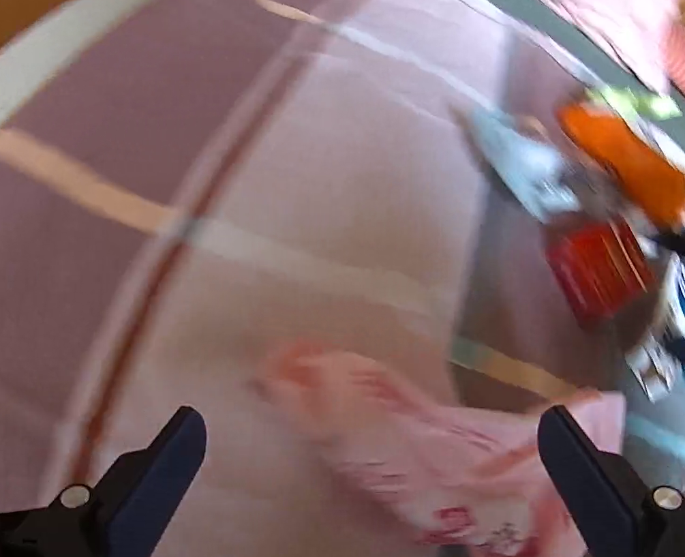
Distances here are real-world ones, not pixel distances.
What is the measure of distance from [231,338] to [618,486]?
145 mm

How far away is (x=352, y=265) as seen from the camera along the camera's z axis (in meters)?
0.199

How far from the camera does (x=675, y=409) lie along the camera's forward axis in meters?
0.239

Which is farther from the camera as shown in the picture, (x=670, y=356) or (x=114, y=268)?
(x=670, y=356)

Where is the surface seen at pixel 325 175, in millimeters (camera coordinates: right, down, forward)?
(-9, -54, 217)

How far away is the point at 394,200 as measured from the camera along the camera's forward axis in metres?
0.224

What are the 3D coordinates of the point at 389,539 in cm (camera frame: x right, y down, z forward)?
(1.8, 10.9, 15.0)

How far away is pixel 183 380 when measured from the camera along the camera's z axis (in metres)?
0.153

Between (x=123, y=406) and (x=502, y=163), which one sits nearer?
(x=123, y=406)

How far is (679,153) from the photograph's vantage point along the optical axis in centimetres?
46.3

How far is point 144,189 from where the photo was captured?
0.179m

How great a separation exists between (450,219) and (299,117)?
105 mm

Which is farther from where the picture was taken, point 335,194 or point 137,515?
point 335,194

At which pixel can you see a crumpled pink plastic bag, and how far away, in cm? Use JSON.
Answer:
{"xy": [442, 457], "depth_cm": 14.9}

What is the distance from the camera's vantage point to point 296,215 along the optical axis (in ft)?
0.658

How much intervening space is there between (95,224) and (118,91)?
0.267 ft

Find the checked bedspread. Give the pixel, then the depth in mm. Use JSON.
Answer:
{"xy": [183, 300], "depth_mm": 166}

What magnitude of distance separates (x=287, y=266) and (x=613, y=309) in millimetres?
198

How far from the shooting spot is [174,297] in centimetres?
16.5

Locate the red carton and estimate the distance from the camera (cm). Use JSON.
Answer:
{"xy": [598, 273], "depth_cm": 23.1}
